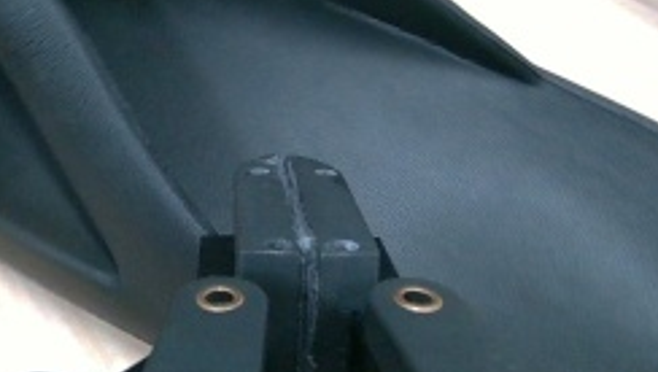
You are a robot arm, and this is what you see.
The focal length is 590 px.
Seen from the camera, of the spot at pixel [233, 117] and the spot at pixel [435, 243] the further one is the spot at pixel [233, 117].
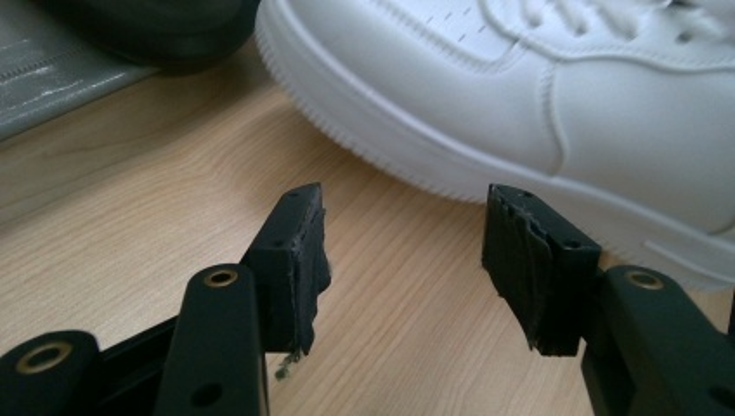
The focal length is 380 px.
Seen from the camera, of the spot at pixel [396, 179] and the spot at pixel [21, 195] the further one is the spot at pixel [396, 179].
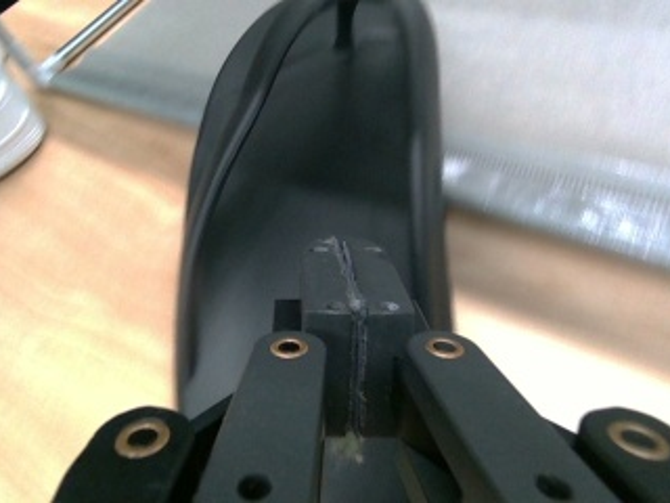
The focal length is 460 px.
Seen from the camera, of the spot at pixel [478, 42] and the spot at pixel [382, 212] the further one is the spot at pixel [478, 42].
